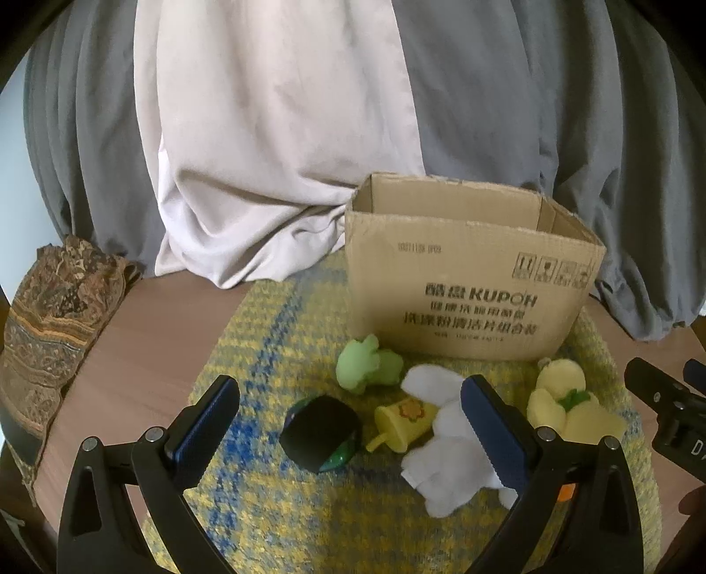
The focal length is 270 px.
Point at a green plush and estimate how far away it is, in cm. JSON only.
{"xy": [366, 368], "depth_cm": 23.1}
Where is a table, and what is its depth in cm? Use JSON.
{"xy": [146, 345], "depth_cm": 31.5}
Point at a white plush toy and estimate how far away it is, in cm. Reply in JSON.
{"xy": [446, 446], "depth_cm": 14.8}
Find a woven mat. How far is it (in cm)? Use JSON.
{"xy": [274, 335], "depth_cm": 31.3}
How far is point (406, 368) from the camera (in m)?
0.262
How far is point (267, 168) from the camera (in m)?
0.326
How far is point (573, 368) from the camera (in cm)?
17.6
